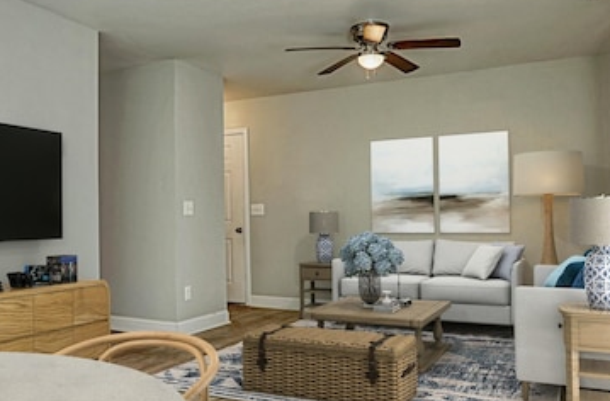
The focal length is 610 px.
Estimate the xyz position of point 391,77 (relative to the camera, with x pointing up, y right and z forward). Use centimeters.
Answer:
(130, 91, 649)

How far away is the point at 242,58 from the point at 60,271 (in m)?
2.63

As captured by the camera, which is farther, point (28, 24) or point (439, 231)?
point (439, 231)

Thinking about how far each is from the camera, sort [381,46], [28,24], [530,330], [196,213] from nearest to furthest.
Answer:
[530,330] → [28,24] → [381,46] → [196,213]

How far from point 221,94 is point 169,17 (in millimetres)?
1842

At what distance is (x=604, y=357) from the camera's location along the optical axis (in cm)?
334

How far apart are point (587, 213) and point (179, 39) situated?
3380mm

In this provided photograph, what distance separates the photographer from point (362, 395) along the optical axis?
345 centimetres

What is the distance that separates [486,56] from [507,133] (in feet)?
2.79

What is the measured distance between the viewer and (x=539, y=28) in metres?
4.92

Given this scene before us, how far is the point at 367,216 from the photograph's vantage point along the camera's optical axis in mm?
6810

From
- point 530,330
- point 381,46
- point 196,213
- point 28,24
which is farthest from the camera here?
point 196,213

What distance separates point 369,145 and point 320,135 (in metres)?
0.62

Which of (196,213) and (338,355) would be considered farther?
(196,213)

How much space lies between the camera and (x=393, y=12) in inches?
175

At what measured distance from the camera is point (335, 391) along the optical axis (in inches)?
139

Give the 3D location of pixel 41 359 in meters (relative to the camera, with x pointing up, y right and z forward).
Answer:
(-0.39, -0.64, 1.47)

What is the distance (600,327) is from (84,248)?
3412 mm

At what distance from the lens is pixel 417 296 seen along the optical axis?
5.62 metres

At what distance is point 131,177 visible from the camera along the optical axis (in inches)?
229

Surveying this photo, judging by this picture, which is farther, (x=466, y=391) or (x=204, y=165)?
(x=204, y=165)

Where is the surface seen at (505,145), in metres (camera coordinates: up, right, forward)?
(0.56, 2.01, 6.20)

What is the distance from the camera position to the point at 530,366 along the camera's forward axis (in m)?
3.37
